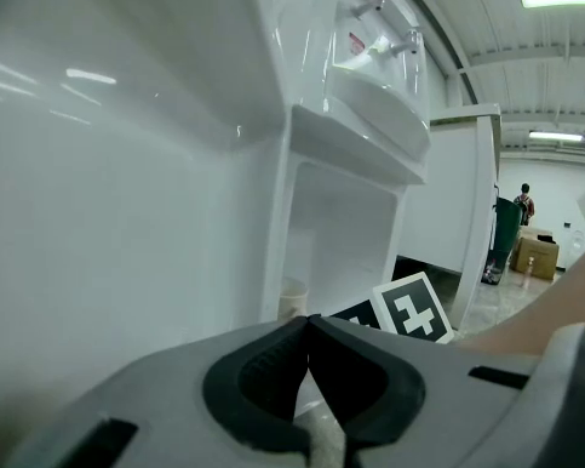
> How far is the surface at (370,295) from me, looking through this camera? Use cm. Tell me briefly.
12.4 cm.
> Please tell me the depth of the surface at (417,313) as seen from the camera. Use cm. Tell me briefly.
11.8 cm or so.
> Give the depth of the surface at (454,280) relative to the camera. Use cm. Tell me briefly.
About 55.5 cm.
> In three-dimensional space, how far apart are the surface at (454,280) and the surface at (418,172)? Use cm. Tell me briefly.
Roughly 60.2 cm.
